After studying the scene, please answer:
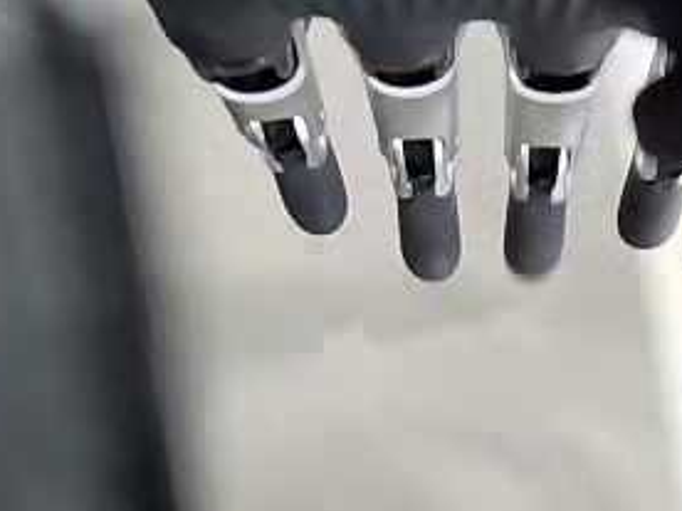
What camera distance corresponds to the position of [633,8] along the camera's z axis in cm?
6.8

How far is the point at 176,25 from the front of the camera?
99mm

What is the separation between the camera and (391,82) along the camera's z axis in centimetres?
13.0

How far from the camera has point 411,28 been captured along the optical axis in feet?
0.309

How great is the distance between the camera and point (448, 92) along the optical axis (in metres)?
0.139

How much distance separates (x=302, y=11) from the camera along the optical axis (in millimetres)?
95

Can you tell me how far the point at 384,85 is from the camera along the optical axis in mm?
132
